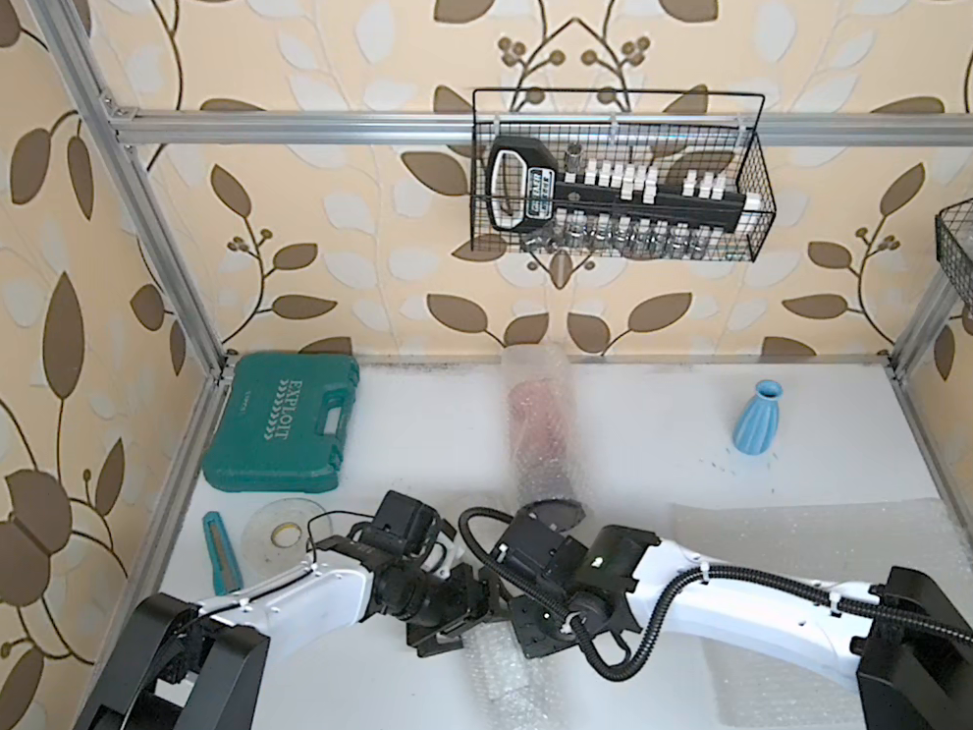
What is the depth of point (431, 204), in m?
1.031
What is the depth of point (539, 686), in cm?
80.2
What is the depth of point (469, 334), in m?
1.225
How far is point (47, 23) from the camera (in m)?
0.823
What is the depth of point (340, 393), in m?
1.140
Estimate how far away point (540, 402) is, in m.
1.049
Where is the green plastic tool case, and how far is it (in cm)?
(282, 421), 108.3 cm
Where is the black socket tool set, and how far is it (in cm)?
(601, 204), 86.2 cm
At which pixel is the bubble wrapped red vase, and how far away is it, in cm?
(541, 389), 105.9 cm
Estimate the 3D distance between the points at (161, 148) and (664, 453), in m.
0.833
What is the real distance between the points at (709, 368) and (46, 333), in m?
0.960
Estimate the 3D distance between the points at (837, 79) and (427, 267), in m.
0.606
